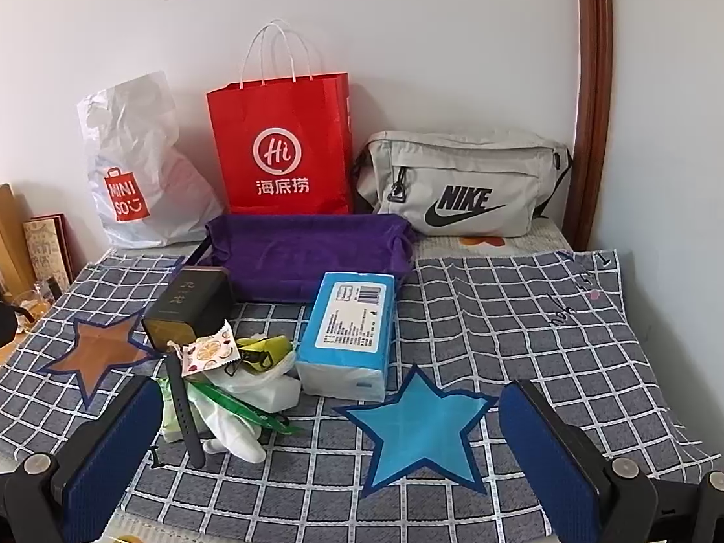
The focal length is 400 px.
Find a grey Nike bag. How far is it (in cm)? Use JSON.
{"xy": [472, 186], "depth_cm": 64.2}
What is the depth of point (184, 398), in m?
0.37
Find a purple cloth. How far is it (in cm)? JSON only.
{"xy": [274, 255], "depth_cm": 66.7}
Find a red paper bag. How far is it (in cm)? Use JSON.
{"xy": [282, 133], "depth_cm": 65.1}
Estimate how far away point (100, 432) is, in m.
0.08
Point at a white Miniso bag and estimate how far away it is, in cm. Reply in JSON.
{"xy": [152, 197], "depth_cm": 64.7}
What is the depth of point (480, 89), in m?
0.69
